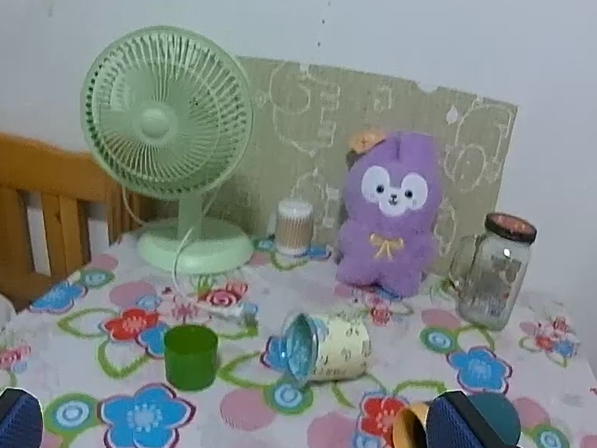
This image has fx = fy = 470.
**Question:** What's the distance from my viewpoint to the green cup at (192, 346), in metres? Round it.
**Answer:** 0.45 m

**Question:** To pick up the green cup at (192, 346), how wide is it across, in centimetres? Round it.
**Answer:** 5 cm

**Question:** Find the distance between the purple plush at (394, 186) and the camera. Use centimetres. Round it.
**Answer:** 59 cm

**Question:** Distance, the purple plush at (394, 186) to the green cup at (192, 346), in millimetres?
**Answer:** 345 mm

